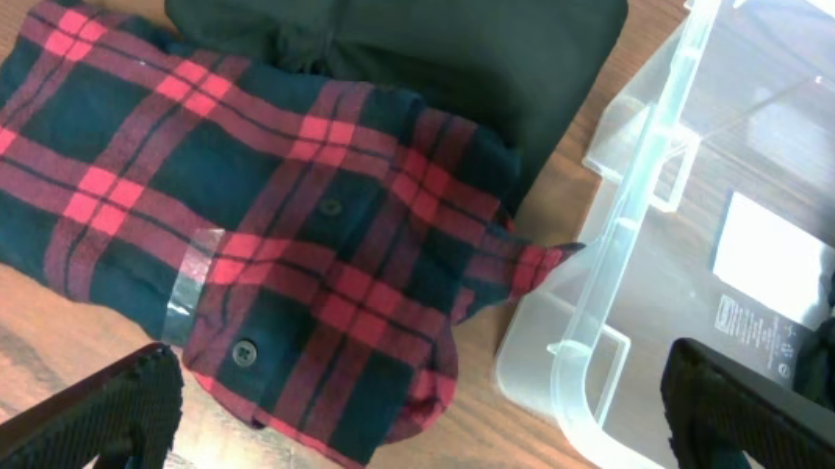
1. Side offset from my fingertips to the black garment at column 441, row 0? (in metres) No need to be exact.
Maybe 0.02 m to the right.
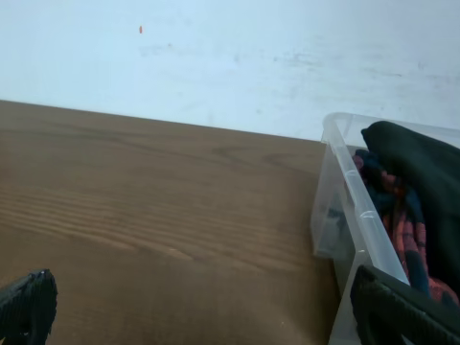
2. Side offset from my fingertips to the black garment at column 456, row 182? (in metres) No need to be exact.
Maybe 0.18 m to the right.
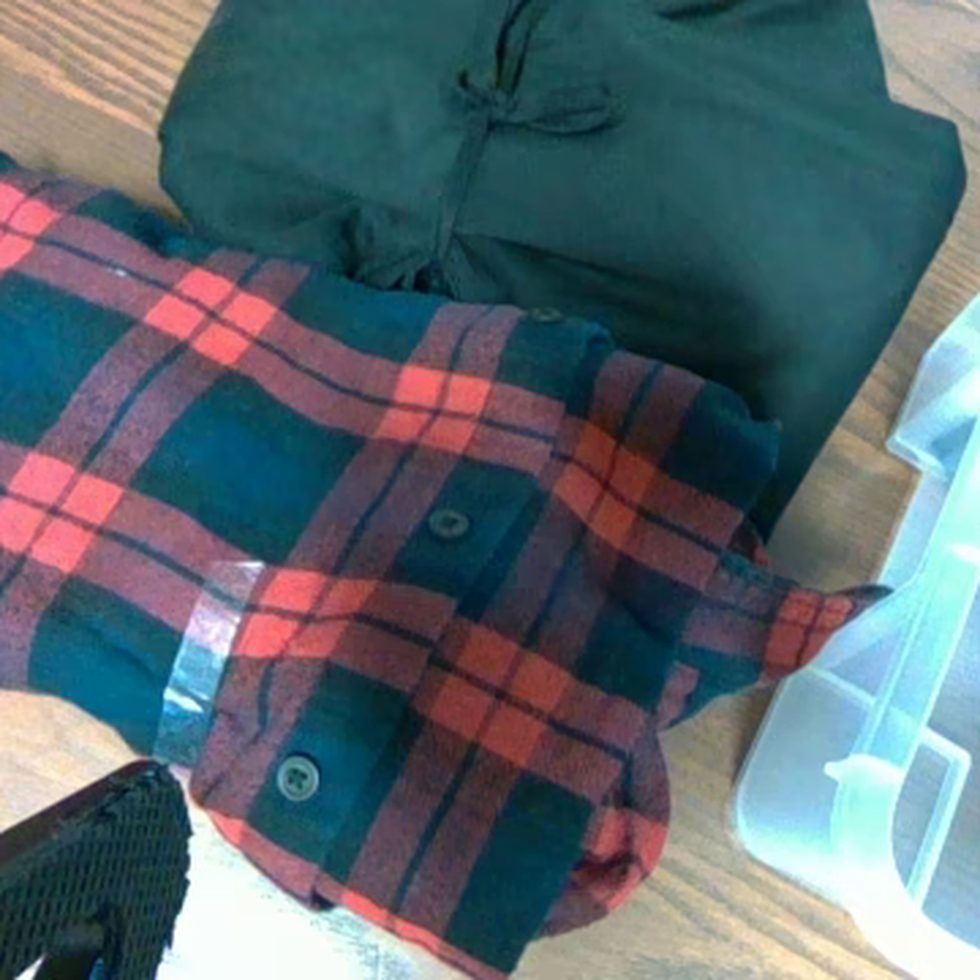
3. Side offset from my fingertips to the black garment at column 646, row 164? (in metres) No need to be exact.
Maybe 0.02 m to the right.
